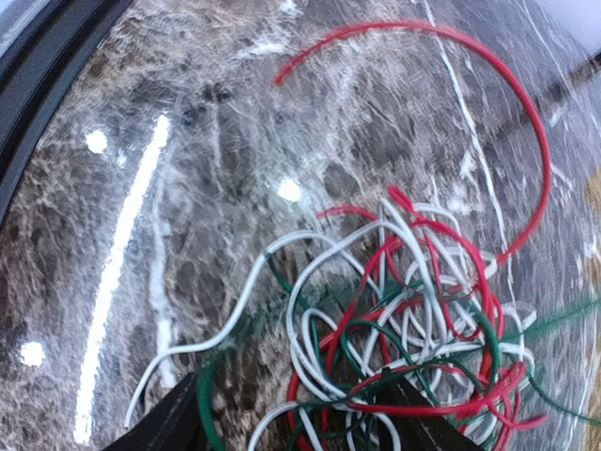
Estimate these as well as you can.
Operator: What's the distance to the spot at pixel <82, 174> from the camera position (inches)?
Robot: About 4 in.
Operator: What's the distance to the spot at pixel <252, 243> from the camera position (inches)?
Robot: About 5 in.
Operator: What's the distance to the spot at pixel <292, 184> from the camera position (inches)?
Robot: About 5 in.
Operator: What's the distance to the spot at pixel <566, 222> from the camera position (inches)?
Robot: About 7 in.
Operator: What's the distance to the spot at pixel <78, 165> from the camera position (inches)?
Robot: About 4 in.
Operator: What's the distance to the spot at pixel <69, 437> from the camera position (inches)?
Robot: About 3 in.
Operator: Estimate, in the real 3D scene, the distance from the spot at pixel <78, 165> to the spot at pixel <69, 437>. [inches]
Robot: Roughly 4 in in a straight line.
